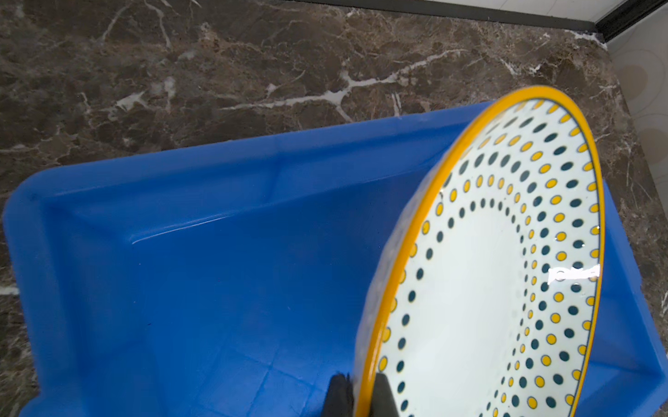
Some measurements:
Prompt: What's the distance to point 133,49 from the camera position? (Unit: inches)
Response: Depth: 9.8 inches.

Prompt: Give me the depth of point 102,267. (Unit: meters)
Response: Its depth is about 0.165 meters.

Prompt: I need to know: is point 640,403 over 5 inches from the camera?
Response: yes

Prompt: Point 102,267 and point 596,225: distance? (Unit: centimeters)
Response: That's roughly 27.4 centimeters.

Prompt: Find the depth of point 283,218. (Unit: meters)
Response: About 0.248 meters.

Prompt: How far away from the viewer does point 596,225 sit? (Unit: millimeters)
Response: 172 millimeters, roughly.

